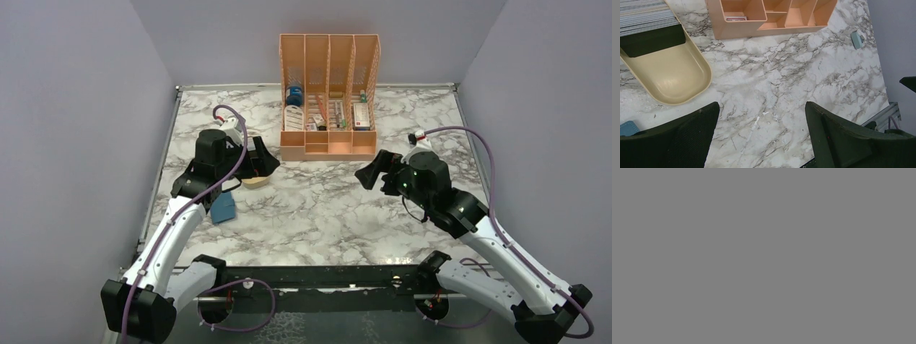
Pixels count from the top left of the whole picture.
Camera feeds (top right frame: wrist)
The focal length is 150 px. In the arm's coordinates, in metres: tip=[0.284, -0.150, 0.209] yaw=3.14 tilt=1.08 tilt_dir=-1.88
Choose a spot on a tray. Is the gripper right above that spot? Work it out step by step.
Tray: pixel (672, 79)
Spot straight below the gripper: (719, 105)
Gap right in the image ≈ -0.087 m
Gap up in the image ≈ 0.048 m
Image right, in the arm's axes = (cos(yaw), sin(yaw)) = (cos(3.14), sin(3.14)) = (-1.000, 0.002)
Image up, in the arm's axes = (-sin(yaw), cos(yaw)) = (-0.002, -1.000)
Move = gap right * image right + gap up * image up = -0.087 * (-1.000, 0.002) + 0.048 * (-0.002, -1.000) = (0.087, -0.048) m
Target = tip + move = (0.284, -0.150) + (0.087, -0.048) = (0.371, -0.198) m
Distance to move = sqrt(0.087^2 + (-0.048)^2) = 0.099 m
Lined up (within 0.02 m)? 0.099 >= 0.02, so no
